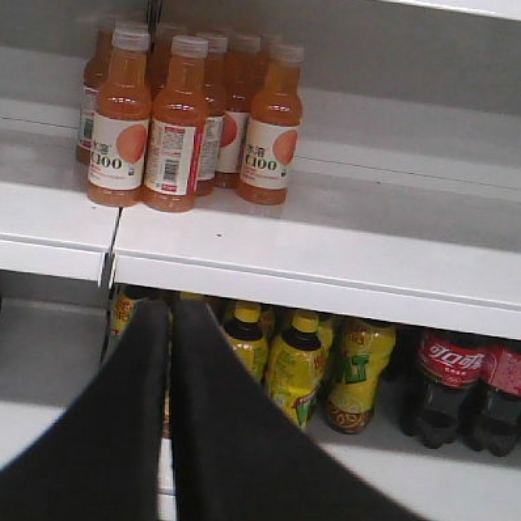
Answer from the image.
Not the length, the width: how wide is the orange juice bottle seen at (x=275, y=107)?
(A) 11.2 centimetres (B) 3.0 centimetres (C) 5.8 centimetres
(C)

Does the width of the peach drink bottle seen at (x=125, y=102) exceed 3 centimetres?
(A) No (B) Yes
(B)

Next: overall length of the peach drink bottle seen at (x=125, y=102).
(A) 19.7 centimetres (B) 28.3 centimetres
(A)

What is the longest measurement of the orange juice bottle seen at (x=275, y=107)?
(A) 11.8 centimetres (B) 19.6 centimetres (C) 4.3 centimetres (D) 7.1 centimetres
(B)

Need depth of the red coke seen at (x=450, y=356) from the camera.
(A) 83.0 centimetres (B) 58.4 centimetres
(A)

